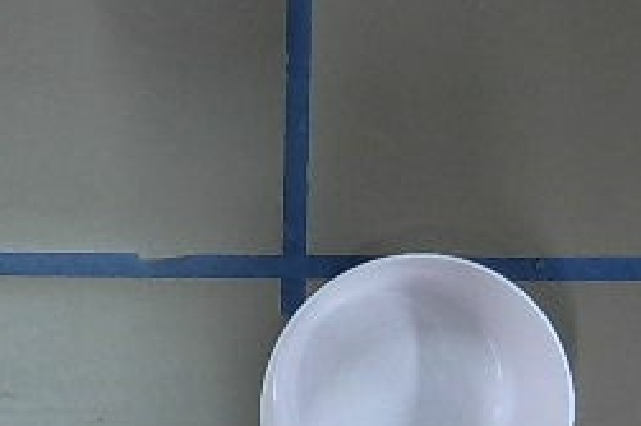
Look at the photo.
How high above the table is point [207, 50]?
About 0.0 centimeters

